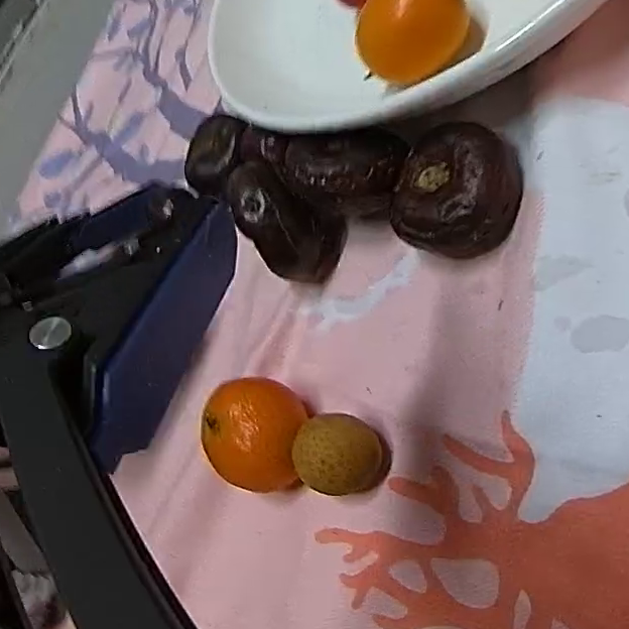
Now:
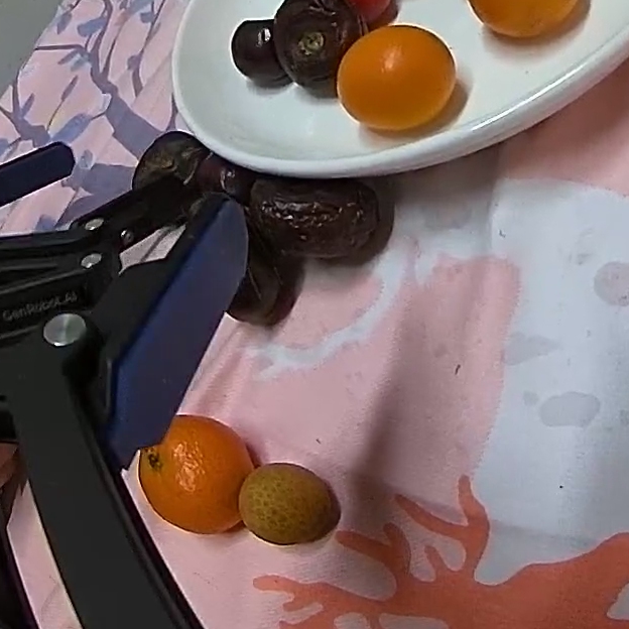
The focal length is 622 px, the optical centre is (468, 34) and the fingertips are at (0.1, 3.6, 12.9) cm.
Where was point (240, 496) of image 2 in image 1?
[292, 450]
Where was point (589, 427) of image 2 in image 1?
[623, 352]
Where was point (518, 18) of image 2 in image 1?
out of view
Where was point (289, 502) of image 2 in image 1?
[337, 451]
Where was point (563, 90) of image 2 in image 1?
[568, 11]
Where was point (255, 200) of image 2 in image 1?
[288, 166]
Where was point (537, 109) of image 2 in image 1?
[545, 34]
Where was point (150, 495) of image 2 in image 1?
[212, 457]
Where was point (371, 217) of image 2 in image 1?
[402, 168]
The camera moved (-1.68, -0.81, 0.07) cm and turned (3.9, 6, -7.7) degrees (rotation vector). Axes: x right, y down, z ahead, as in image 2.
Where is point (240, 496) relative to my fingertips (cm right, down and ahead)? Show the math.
In image 1: (292, 450)
Lens distortion: too large to triangulate
Depth ≈ 12.5 cm
Right of the camera ≈ -6.2 cm
Down from the camera ≈ 12.5 cm
From the fingertips = (right, down, depth) - fingertips = (-6.2, 12.5, 12.5) - (0.1, 3.6, 12.9) = (-6.3, 8.9, -0.4) cm
Would closing now pinch that exact spot? no
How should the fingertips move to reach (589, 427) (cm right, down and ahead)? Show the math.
In image 1: (623, 352)
Lens distortion: too large to triangulate
Depth ≈ 12.6 cm
Right of the camera ≈ 2.9 cm
Down from the camera ≈ 9.5 cm
From the fingertips = (right, down, depth) - fingertips = (2.9, 9.5, 12.6) - (0.1, 3.6, 12.9) = (2.8, 5.9, -0.3) cm
Would closing now pinch that exact spot? no
